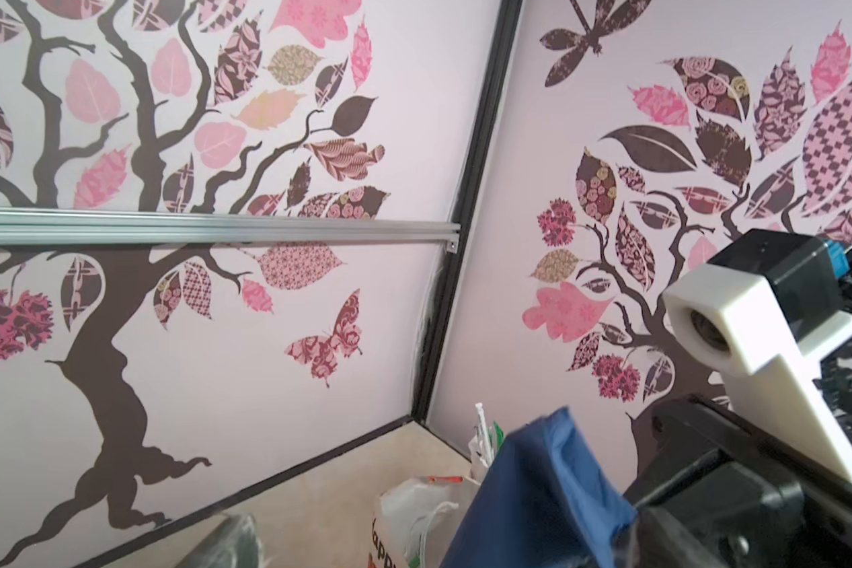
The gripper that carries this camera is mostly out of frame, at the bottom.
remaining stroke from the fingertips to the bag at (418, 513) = 247 mm
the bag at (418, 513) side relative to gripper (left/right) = left
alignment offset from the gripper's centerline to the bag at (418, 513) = left: 20 mm, then down: 309 mm
